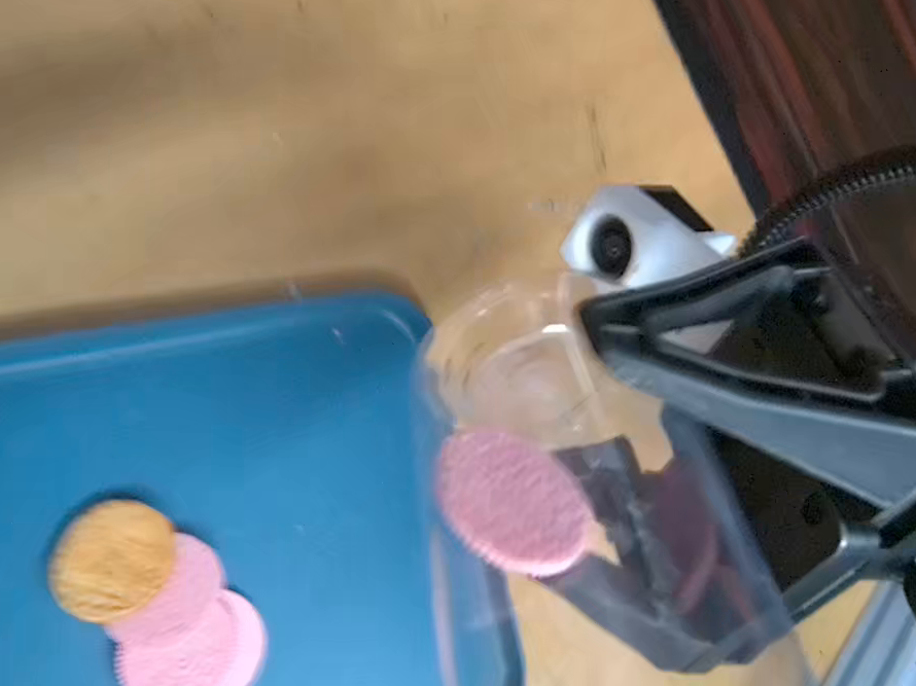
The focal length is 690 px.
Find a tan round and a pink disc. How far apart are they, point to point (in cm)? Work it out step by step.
Tan round: at (114, 549), depth ≈ 26.7 cm
Pink disc: at (176, 610), depth ≈ 27.4 cm
Offset across the image ≈ 3.2 cm
Depth offset = 27.4 - 26.7 = 0.7 cm
Total distance = √(offset across the image² + depth offset²) = √(3.2² + 0.7²) = 3.3 cm
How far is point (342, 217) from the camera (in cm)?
35.5
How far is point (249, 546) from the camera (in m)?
0.300
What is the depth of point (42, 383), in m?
0.270
